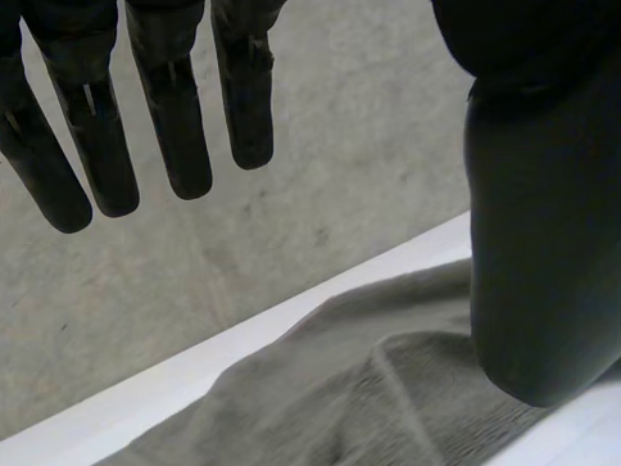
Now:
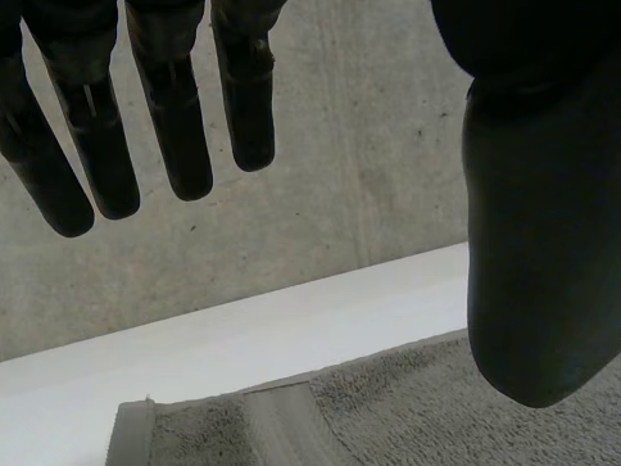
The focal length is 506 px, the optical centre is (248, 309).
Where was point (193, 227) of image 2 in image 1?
[63, 327]
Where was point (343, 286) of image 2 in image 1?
[208, 352]
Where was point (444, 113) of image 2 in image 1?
[263, 192]
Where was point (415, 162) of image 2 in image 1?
[248, 234]
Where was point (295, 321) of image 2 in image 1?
[170, 395]
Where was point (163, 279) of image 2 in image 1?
[43, 379]
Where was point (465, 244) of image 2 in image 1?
[304, 293]
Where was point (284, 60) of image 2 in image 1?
hidden
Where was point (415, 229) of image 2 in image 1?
[260, 289]
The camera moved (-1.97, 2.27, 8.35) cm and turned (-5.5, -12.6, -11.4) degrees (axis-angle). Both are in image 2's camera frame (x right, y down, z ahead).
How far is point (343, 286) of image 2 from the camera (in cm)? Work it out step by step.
Match in image 1: (208, 352)
Lens distortion: small
Without the rotation = (208, 352) rotated by (5.5, 12.6, 11.4) degrees = (316, 306)
Disparity in x = 316 − 343 = -27 px
Pixels from centre = 316 − 248 = 68 px
Depth = (focal length × move right − pixels from centre × move ahead) ÷ disparity = (506 × (-1.97) − 68 × 8.35) ÷ (-27) = (-996.82 − 567.8) ÷ (-27) = -1564.62 ÷ (-27) = 57.9 cm
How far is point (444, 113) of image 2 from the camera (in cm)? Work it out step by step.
Match in image 1: (263, 192)
Lens distortion: small
Without the rotation = (263, 192) rotated by (5.5, 12.6, 11.4) degrees = (408, 151)
Disparity in y = 151 − 113 = 38 px
Pixels from centre = 151 − 309 = -158 px
Depth = (focal length × move down − pixels from centre × move ahead) ÷ disparity = (506 × 2.27 − (-158) × 8.35) ÷ 38 = (1148.62 − (-1319.3)) ÷ 38 = 2467.92 ÷ 38 = 64.9 cm
